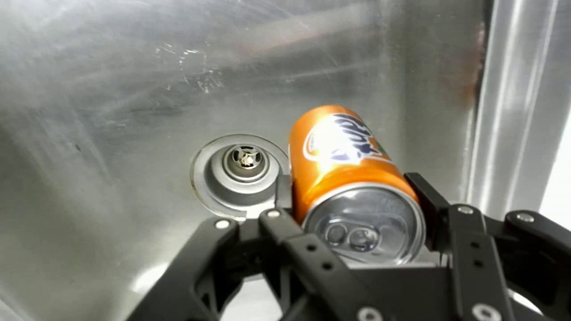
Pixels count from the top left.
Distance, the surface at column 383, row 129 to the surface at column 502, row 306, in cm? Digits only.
27.1
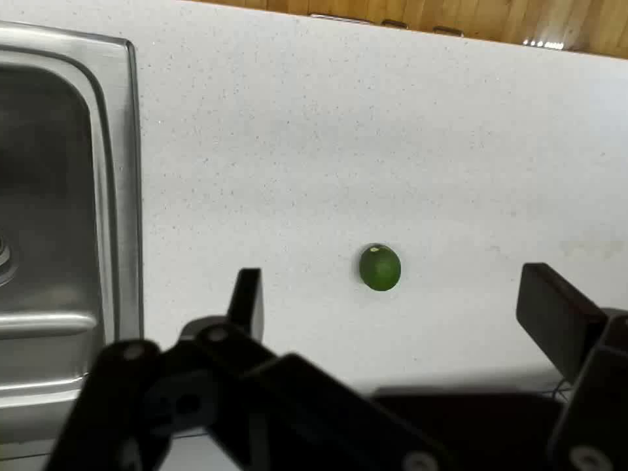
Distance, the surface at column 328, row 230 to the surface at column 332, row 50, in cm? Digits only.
23.0
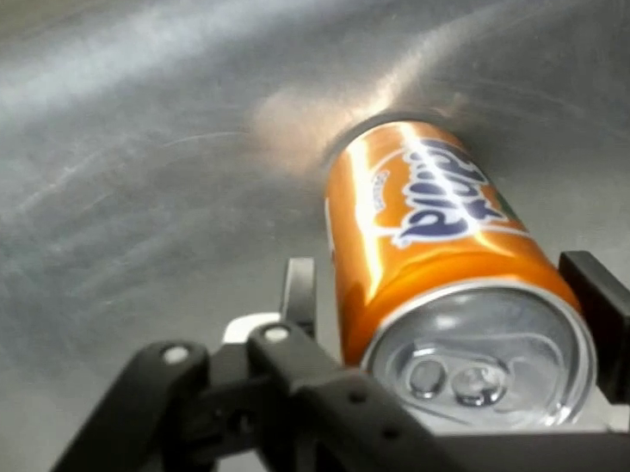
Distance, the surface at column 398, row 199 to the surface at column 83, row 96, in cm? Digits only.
11.6
